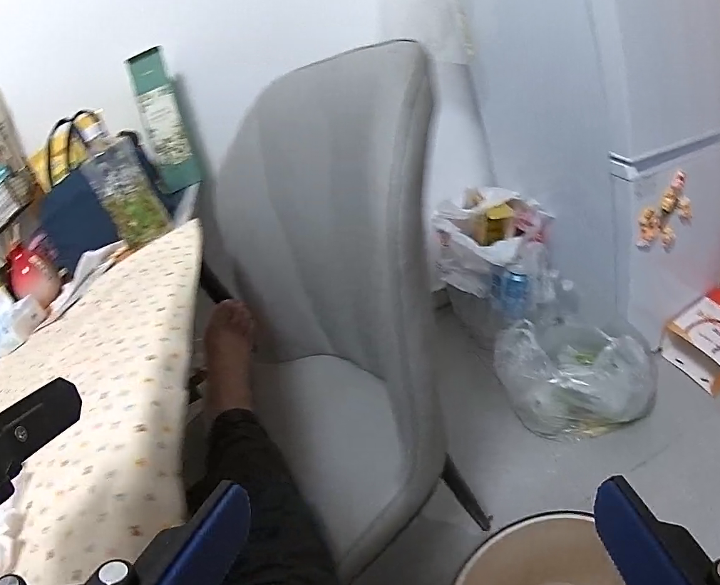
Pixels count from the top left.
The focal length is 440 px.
Which one is closer up, pixel [472, 102] or pixel [403, 327]?
pixel [403, 327]

Which is nearer to us in this shot, pixel [264, 565] or pixel [130, 64]?
pixel [264, 565]

Pixel [662, 27] closer than pixel [366, 146]? True or false?
false

How far does the camera sit from pixel [609, 455] in cm?
81.1 centimetres

Determine the distance from pixel [403, 327] to pixel [472, 102]. (Unit: cm)
95.2 centimetres

